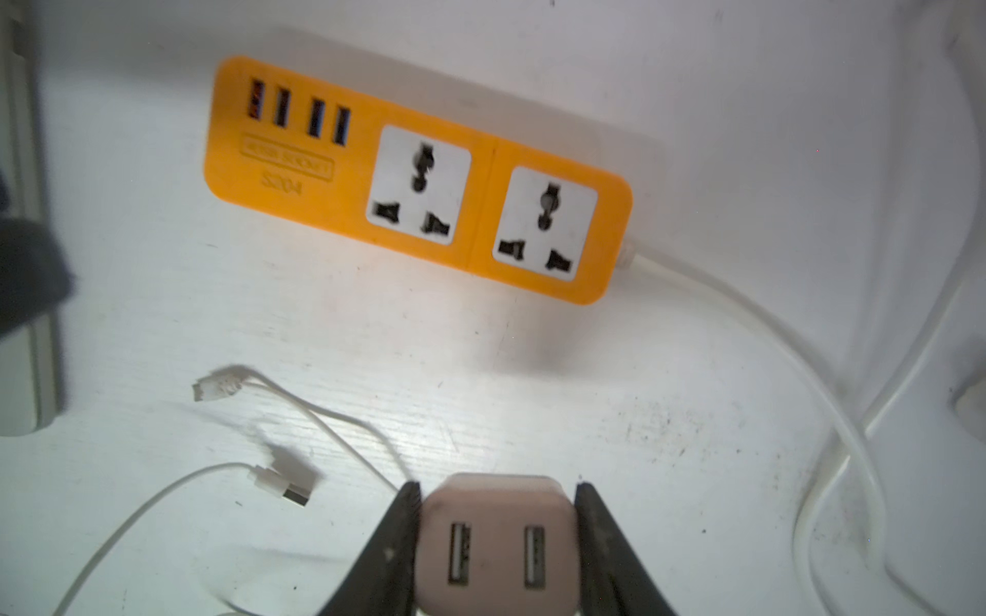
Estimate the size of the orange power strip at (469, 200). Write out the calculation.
True size ≈ 16.0 cm
Edge pixels: (210, 121), (619, 247)
Size in pixels = √((619 − 210)² + (247 − 121)²) = 428 px
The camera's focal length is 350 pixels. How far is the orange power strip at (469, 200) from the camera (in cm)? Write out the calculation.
Depth = focal length × true size ÷ size in pixels = 350 × 16.0 ÷ 428 = 13.1 cm
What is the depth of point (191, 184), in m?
0.157
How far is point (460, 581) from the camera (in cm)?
7.1
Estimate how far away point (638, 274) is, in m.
0.171
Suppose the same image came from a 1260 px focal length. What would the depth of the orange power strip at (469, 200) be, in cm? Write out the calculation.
Depth = focal length × true size ÷ size in pixels = 1260 × 16.0 ÷ 428 = 47.1 cm
